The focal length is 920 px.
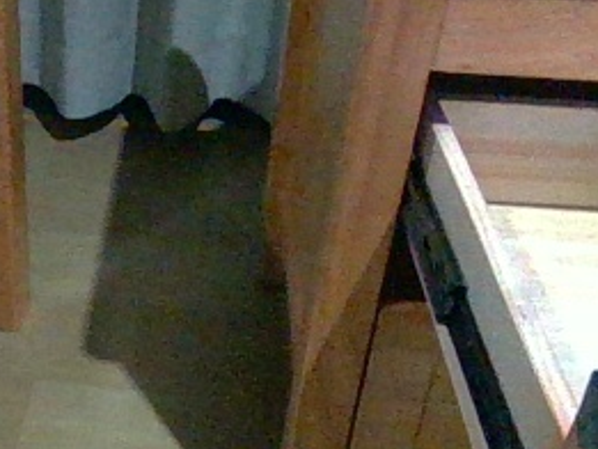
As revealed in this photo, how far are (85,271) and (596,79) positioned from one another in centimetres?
57.8

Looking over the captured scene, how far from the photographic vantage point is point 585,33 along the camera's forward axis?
0.460 metres

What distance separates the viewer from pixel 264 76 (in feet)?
3.568

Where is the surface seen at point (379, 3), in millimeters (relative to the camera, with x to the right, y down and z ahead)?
(36, -104, 441)

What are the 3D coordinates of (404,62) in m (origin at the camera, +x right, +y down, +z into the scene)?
(0.049, -0.079, 0.459)

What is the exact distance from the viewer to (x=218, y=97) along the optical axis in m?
1.088

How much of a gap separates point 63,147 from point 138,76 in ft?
0.421

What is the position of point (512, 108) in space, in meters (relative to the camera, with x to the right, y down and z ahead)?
(0.107, -0.060, 0.496)

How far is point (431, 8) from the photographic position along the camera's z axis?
444 millimetres

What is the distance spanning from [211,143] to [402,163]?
2.313 ft

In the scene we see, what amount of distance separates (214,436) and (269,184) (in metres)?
0.262

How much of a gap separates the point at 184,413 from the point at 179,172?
0.399m

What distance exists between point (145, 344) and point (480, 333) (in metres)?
0.505

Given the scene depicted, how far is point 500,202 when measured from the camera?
0.523m

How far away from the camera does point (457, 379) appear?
1.277 feet

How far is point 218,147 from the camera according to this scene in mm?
1162

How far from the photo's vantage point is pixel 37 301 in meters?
0.857

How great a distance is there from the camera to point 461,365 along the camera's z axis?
388 millimetres
